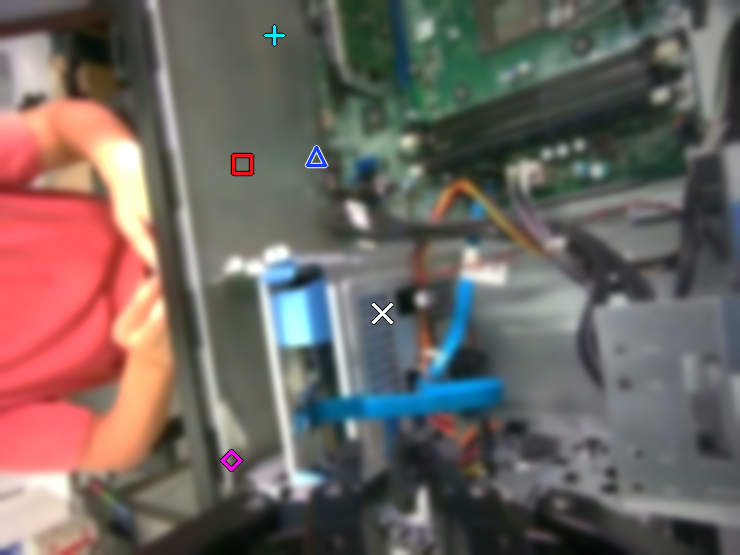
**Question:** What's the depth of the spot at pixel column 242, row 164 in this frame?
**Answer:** 11.6 inches

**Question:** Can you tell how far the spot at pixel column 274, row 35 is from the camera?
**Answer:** 13.3 inches

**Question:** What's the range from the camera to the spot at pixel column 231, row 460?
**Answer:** 9.9 inches

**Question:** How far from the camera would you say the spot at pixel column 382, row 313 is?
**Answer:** 9.7 inches

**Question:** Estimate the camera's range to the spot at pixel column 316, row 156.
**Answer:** 14.3 inches

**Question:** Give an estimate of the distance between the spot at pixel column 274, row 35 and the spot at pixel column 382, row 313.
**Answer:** 9.2 inches

